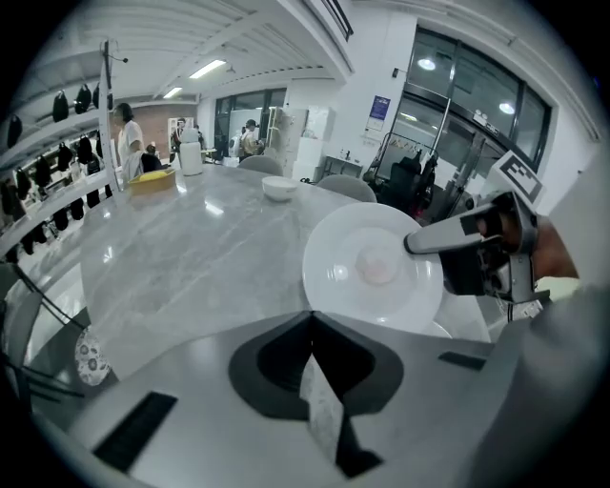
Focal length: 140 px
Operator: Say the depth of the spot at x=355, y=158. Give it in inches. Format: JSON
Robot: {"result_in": 103}
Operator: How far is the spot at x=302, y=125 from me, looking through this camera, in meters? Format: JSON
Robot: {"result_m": 2.39}
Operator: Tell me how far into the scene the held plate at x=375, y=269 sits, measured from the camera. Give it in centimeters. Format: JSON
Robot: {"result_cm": 15}
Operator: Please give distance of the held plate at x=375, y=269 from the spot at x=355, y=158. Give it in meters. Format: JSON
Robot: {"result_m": 3.14}
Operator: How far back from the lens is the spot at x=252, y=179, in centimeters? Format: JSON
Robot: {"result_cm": 50}
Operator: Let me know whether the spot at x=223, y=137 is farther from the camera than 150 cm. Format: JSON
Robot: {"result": true}
